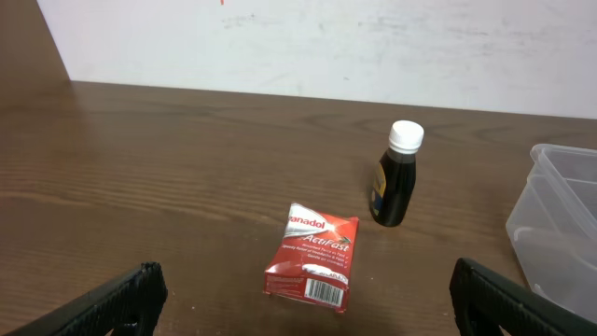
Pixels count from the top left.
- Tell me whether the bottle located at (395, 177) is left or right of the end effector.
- Should be right.
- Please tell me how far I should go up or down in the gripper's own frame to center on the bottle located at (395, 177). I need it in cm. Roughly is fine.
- For the arm to point straight at the bottle located at (395, 177), its up/down shift in the gripper's own frame is 6cm down.
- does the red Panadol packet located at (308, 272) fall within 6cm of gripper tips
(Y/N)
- N
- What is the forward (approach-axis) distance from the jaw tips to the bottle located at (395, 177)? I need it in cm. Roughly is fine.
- Roughly 19cm.
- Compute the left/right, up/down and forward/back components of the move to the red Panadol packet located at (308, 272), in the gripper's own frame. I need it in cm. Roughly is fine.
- Move the gripper 1cm right, 11cm down and 11cm forward.
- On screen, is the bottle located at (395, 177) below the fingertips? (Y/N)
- N.
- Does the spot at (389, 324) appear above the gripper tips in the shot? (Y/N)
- N.
